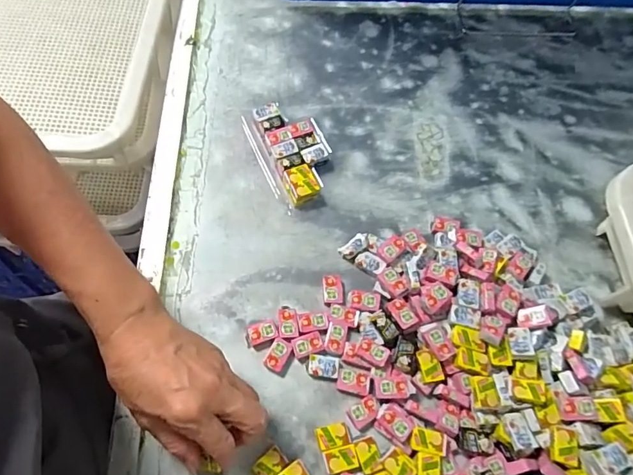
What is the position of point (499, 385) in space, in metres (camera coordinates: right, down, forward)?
(0.146, 0.119, 0.398)

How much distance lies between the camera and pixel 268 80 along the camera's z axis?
0.54 m

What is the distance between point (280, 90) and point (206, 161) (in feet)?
0.41

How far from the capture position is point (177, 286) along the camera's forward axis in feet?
1.39

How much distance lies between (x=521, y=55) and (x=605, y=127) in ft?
0.42

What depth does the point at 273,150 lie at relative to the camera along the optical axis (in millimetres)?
483

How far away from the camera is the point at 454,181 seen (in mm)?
508

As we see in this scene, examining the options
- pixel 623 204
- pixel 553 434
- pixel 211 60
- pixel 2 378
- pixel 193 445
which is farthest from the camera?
pixel 211 60

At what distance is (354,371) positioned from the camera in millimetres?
405

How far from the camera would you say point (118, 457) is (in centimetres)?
35.9

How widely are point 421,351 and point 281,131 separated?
0.26 metres

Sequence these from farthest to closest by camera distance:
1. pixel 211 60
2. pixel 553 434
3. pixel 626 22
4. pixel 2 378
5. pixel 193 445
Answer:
pixel 626 22 > pixel 211 60 > pixel 553 434 > pixel 193 445 > pixel 2 378

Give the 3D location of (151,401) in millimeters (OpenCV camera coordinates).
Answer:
(-112, 111, 308)

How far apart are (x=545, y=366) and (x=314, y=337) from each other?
0.19m

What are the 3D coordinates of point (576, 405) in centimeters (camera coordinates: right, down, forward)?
(20.2, 13.1, 39.3)

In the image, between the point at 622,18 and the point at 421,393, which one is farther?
the point at 622,18

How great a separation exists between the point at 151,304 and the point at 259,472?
0.16 meters

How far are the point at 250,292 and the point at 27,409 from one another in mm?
217

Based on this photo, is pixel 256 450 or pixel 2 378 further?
pixel 256 450

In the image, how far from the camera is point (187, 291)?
421 millimetres

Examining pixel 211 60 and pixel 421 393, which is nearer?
pixel 421 393

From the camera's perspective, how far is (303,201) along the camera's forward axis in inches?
18.58

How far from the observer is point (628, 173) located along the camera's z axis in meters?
0.45
